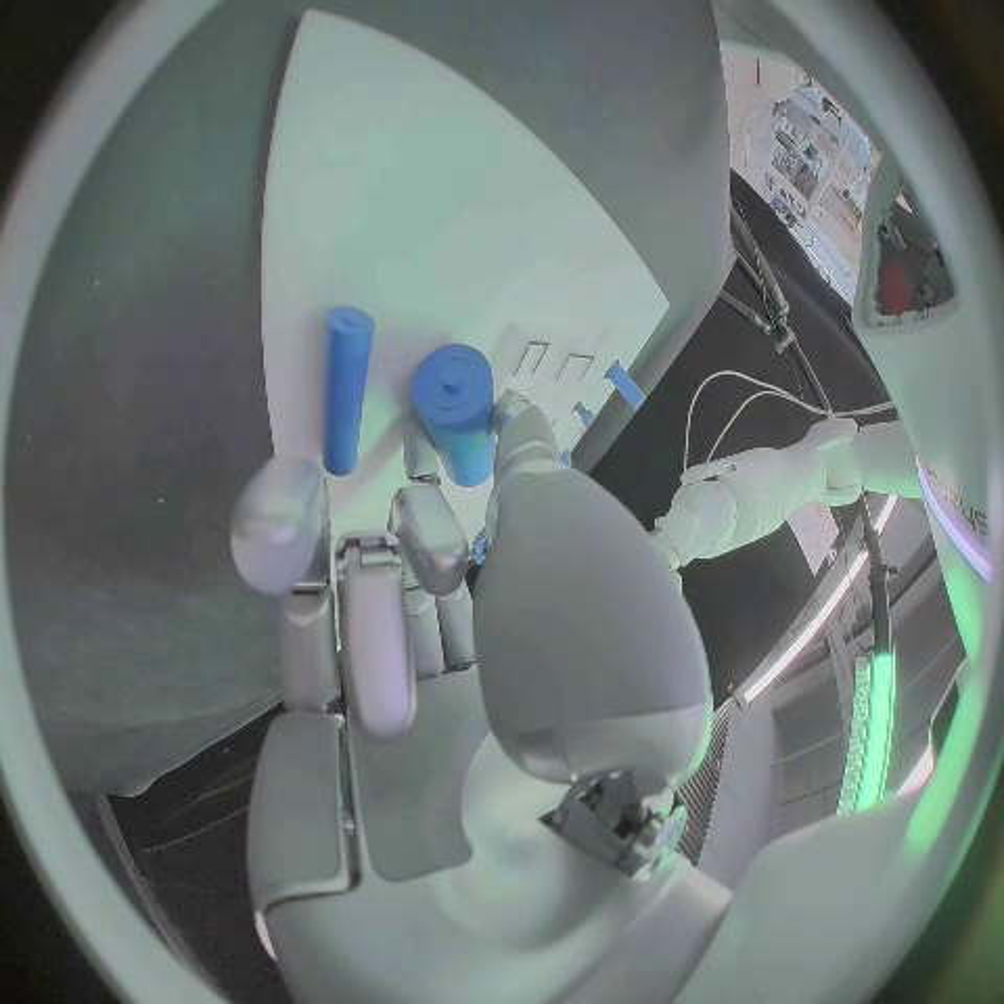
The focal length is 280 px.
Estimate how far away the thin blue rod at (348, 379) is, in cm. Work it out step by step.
Physical span: about 4.9 cm
Opposite edges: (344, 476), (351, 308)
Apparent span = sqrt((351 - 344)^2 + (476 - 308)^2) = 168 px
Distance = focal length * physical span / apparent span = 280 * 4.9 / 168 = 8.2 cm
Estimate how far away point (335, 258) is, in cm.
6.1
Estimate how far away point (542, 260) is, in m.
0.112
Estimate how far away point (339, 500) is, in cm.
13.2
